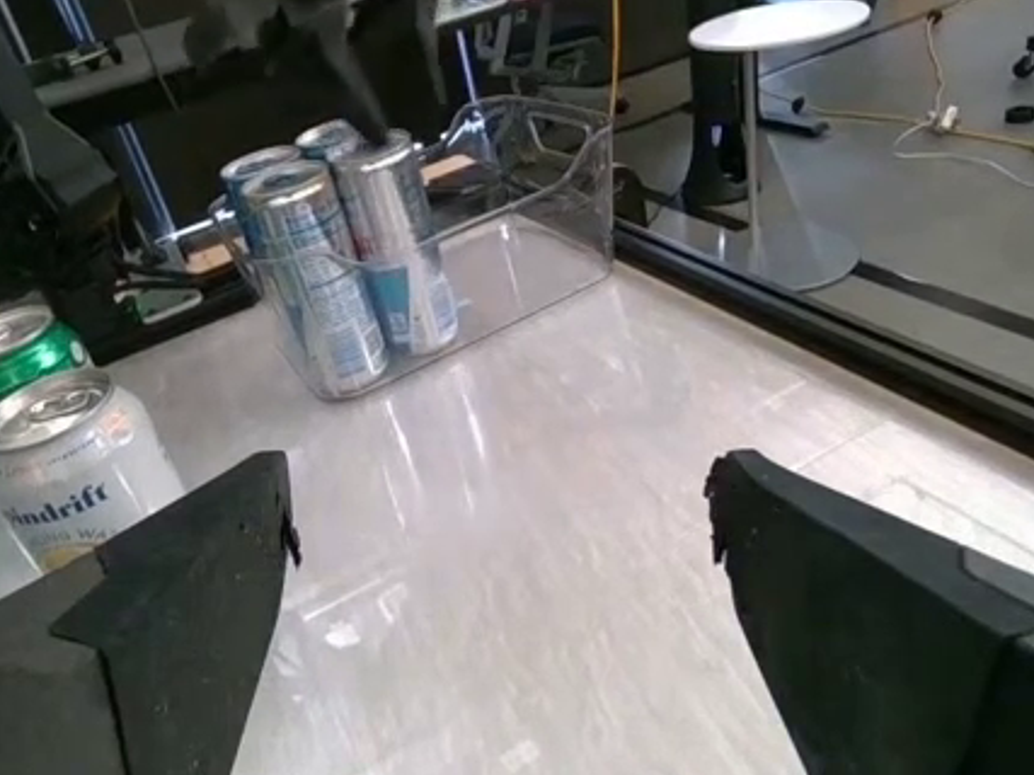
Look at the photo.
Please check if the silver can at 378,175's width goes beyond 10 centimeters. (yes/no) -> No.
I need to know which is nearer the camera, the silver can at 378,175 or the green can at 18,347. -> The green can.
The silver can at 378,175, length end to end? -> 13.2 centimeters.
